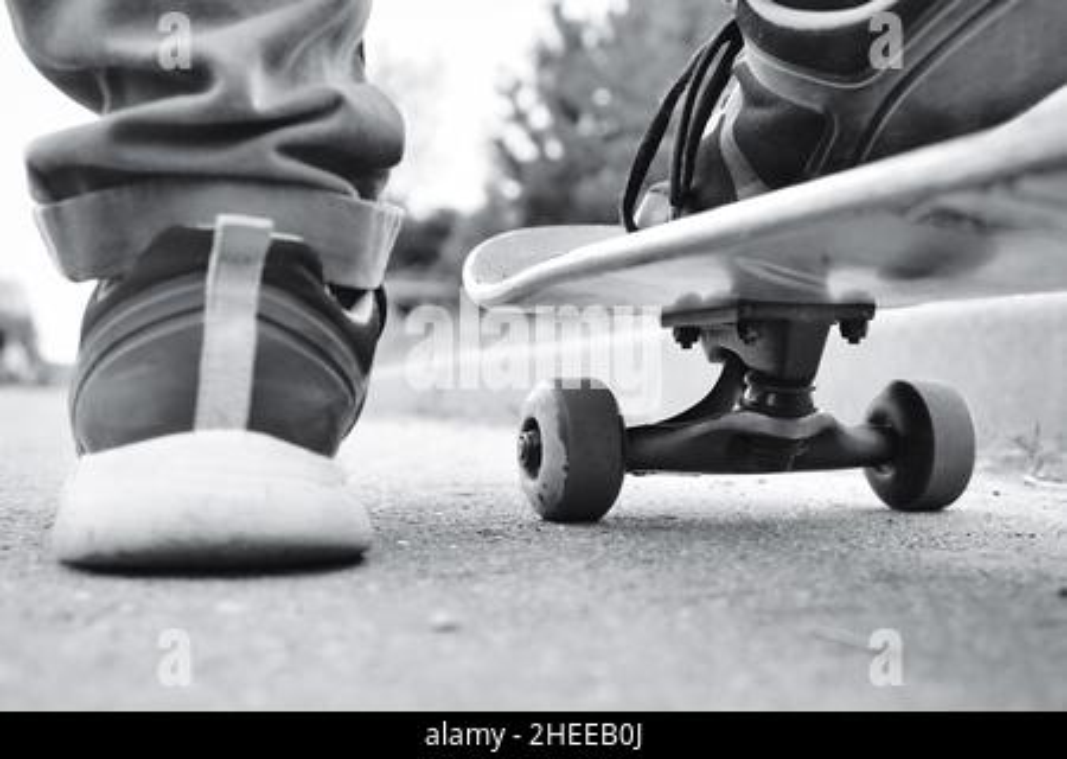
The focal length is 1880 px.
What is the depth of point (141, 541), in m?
0.626
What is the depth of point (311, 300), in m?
0.685
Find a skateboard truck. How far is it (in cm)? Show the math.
Pixel: (748, 421)
Edge pixels: (520, 435), (966, 406)
Apparent size = sqrt((966 - 520)^2 + (435 - 406)^2) = 447 px
Real size: about 20.5 cm
Distance = focal length * real size / apparent size = 1880 * 20.5 / 447 = 86.2 cm
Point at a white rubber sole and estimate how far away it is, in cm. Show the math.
Pixel: (209, 506)
Edge pixels: (60, 508), (363, 506)
Apparent size = sqrt((363 - 60)^2 + (508 - 506)^2) = 303 px
Real size: about 10.2 cm
Distance = focal length * real size / apparent size = 1880 * 10.2 / 303 = 63.3 cm
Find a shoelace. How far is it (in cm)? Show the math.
Pixel: (691, 122)
Edge pixels: (629, 231), (733, 22)
Apparent size = sqrt((733 - 629)^2 + (231 - 22)^2) = 233 px
Real size: about 10.3 cm
Distance = focal length * real size / apparent size = 1880 * 10.3 / 233 = 83.1 cm
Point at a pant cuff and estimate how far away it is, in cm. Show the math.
Pixel: (197, 202)
Edge pixels: (36, 217), (397, 226)
Apparent size = sqrt((397 - 36)^2 + (226 - 217)^2) = 361 px
Real size: about 13.1 cm
Distance = focal length * real size / apparent size = 1880 * 13.1 / 361 = 68.2 cm
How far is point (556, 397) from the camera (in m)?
0.849
